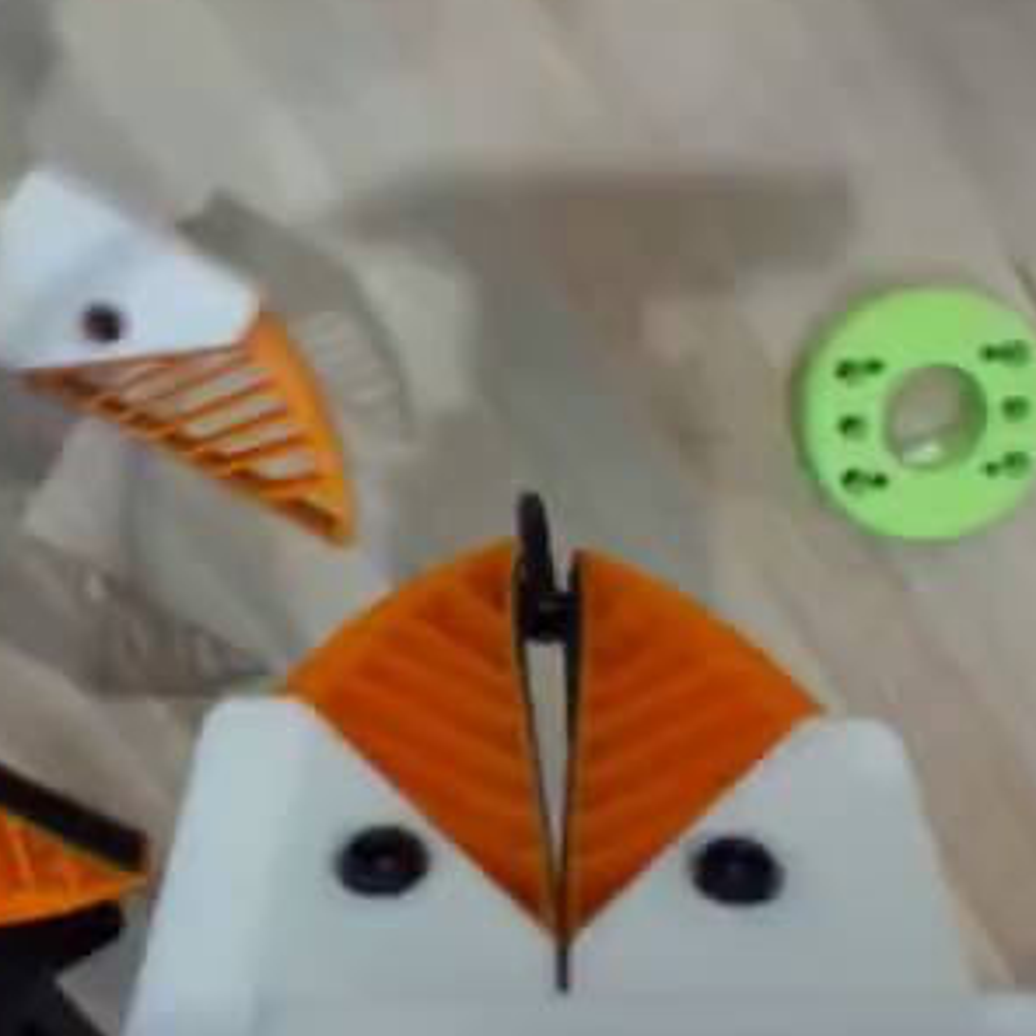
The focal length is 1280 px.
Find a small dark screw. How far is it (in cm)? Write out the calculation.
Location: (383, 859)
Edges: (337, 862), (428, 862)
Size in the image = 428 − 337 = 91 px
Physical size ≈ 1.0 cm
Distance from the camera = focal length × physical size / size in the image = 1280 × 1.0 / 91 = 14.1 cm
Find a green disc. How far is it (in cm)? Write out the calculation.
Location: (936, 344)
Edges: (927, 288), (927, 537)
Size in the image = 537 − 288 = 249 px
Physical size ≈ 8.6 cm
Distance from the camera = focal length × physical size / size in the image = 1280 × 8.6 / 249 = 44.2 cm
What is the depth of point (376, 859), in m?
0.141
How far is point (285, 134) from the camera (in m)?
0.426
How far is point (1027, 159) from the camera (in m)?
0.442
